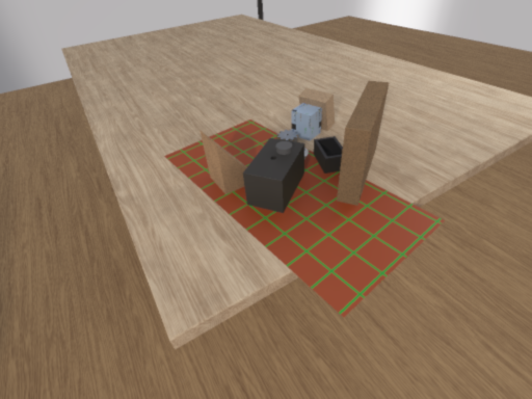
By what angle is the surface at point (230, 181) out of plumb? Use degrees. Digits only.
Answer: 0
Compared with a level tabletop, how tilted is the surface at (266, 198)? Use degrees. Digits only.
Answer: 90
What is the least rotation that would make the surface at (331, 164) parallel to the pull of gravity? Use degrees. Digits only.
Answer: 0
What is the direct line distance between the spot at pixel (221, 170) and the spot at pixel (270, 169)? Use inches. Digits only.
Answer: 4
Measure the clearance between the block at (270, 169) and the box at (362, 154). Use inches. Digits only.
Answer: 3
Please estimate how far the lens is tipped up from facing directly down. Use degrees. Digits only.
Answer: 49
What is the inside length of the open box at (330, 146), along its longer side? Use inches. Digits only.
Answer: 3
